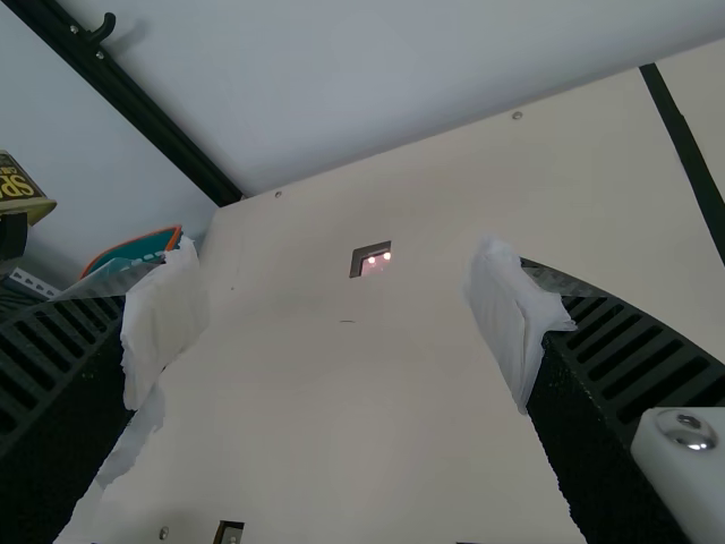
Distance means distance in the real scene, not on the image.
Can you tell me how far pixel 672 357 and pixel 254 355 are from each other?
2.001ft

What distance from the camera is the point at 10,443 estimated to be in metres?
0.062

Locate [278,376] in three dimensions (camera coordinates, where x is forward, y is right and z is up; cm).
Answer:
(59.4, -11.4, -14.1)

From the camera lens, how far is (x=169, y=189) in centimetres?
95.4

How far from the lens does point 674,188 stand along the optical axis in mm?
466

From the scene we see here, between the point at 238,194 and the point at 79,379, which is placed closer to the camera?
the point at 79,379

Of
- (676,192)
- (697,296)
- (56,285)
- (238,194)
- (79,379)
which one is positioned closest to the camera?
(79,379)

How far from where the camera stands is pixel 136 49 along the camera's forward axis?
71.6cm

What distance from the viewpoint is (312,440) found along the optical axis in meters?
0.516

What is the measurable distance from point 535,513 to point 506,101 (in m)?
0.580

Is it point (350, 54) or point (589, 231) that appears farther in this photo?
point (350, 54)

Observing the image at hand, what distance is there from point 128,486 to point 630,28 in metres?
0.934

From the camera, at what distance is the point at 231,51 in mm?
701

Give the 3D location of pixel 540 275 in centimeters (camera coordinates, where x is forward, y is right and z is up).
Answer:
(9.9, 4.0, -0.1)

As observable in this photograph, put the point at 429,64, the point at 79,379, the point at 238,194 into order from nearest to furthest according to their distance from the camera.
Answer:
the point at 79,379, the point at 429,64, the point at 238,194

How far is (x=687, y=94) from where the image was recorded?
1.711ft

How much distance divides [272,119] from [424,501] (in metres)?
0.655

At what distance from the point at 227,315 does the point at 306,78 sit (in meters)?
0.405

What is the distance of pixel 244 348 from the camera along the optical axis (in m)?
0.654

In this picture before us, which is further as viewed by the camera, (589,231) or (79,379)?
(589,231)

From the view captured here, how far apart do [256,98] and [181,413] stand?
52.5 centimetres

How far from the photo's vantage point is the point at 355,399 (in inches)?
20.39

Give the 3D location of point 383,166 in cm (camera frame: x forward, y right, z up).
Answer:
(73.1, 3.3, 17.2)
